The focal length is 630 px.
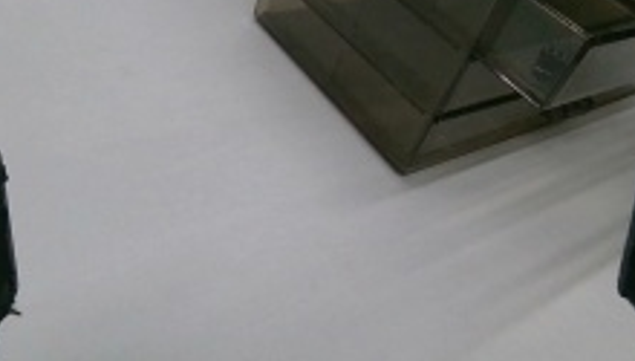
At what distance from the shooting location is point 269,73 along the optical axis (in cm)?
32.1

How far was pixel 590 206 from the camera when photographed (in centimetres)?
32.3

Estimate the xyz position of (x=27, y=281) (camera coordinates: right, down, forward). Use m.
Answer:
(-0.096, 0.033, 0.200)

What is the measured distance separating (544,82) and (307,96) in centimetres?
11.9

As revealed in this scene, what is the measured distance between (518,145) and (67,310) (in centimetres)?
24.2

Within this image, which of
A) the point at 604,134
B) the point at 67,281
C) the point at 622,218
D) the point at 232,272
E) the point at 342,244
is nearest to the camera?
the point at 67,281

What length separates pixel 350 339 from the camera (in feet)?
0.737

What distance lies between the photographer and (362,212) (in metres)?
0.271

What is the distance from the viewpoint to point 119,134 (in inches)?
10.24

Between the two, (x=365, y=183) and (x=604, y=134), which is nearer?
(x=365, y=183)

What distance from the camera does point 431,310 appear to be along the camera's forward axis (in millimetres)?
245

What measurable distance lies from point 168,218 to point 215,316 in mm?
45

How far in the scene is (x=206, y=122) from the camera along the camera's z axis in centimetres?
28.1

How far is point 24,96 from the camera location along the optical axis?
258mm

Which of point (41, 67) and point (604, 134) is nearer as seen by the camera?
point (41, 67)

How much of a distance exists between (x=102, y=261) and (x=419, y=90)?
0.484 ft

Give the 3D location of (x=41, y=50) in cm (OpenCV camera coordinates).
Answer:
(-12.9, -6.1, 28.2)

